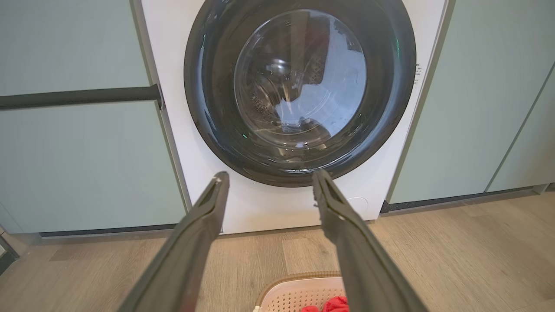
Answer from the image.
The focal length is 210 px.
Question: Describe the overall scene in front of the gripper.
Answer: A white front-loading appliance with a round dark-rimmed glass door stands between pale green cabinets. The floor is light wood, and a pale perforated basket with something red inside sits at the bottom of the view. Two gripper fingers reach in from the lower edge.

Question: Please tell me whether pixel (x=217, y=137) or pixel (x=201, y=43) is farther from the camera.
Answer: I'd go with pixel (x=217, y=137).

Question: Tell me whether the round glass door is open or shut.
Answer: Shut

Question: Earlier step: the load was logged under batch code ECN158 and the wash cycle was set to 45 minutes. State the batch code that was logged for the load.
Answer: ECN158

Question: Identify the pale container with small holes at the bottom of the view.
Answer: It is a perforated basket, likely for laundry.

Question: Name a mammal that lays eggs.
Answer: The platypus is a mammal that lays eggs.

